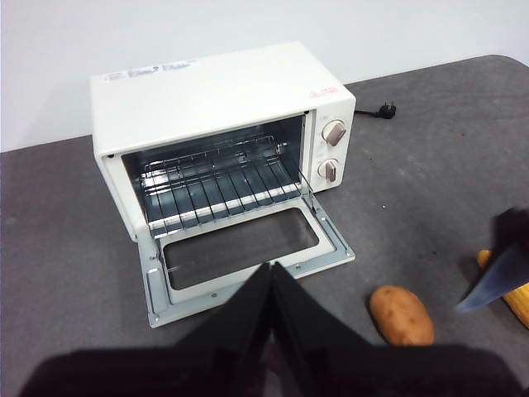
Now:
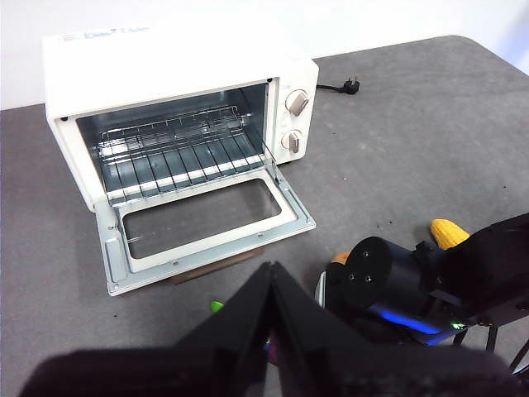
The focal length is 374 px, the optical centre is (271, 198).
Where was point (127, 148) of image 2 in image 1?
[168, 178]
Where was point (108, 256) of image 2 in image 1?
[149, 287]
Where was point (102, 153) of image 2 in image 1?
[144, 184]
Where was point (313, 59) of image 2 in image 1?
[347, 85]
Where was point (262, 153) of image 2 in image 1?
[298, 182]
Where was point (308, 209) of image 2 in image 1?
[347, 239]
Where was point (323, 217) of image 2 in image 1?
[362, 248]
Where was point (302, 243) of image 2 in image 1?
[342, 275]
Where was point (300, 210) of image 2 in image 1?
[338, 240]
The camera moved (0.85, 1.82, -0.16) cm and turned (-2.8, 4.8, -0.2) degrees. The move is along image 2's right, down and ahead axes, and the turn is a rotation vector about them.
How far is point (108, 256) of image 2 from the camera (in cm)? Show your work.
In image 1: (149, 287)
Lens distortion: small
Without the rotation = (149, 287) rotated by (2.8, -4.8, 0.2) degrees = (114, 270)
Disparity in y = 270 - 256 = 14 px
Pixels from centre = 270 - 198 = 72 px
Depth = (focal length * move down - pixels from centre * move ahead) / disparity = (374 * 1.82 - 72 * (-0.16)) / 14 = (680.68 - (-11.52)) / 14 = 692.2 / 14 = 49.4 cm
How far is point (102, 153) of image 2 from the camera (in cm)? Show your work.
In image 1: (144, 184)
Lens distortion: small
Without the rotation = (144, 184) rotated by (2.8, -4.8, 0.2) degrees = (108, 164)
Disparity in y = 164 - 153 = 11 px
Pixels from centre = 164 - 198 = -34 px
Depth = (focal length * move down - pixels from centre * move ahead) / disparity = (374 * 1.82 - (-34) * (-0.16)) / 11 = (680.68 - 5.44) / 11 = 675.24 / 11 = 61.4 cm
